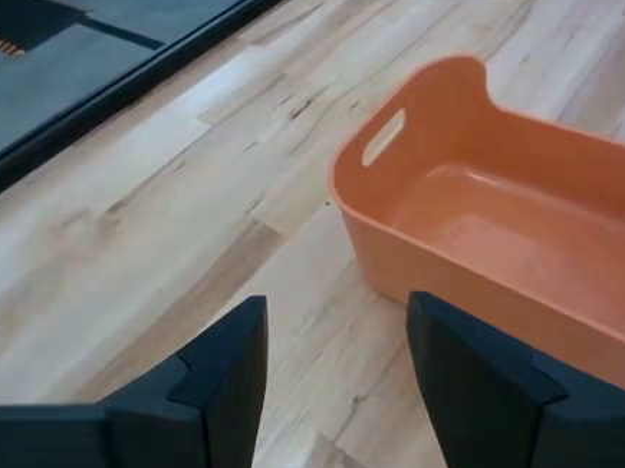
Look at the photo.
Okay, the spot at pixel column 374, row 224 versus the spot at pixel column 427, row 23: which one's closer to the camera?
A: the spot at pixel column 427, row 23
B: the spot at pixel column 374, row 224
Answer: B
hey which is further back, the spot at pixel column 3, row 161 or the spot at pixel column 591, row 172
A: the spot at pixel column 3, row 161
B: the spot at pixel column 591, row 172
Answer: A
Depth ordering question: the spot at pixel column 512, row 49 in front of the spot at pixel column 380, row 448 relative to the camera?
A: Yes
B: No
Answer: B
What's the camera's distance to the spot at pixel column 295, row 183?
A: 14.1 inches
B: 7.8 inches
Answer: A
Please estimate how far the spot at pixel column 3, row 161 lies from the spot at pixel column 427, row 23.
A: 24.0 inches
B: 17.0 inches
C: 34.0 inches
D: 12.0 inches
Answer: B
